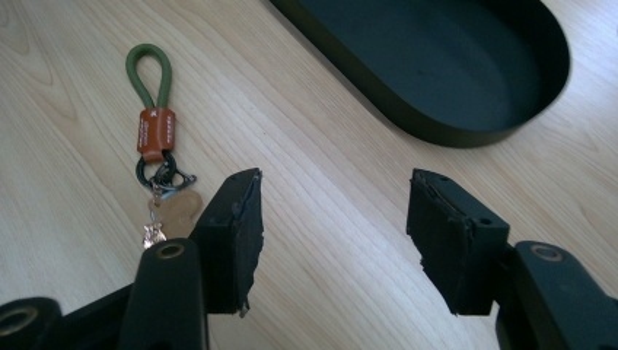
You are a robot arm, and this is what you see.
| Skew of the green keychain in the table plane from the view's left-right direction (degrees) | 75 deg |
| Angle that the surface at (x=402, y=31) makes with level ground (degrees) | 1 deg |
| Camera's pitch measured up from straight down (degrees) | 19 deg |
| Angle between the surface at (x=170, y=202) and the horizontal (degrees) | 5 deg |
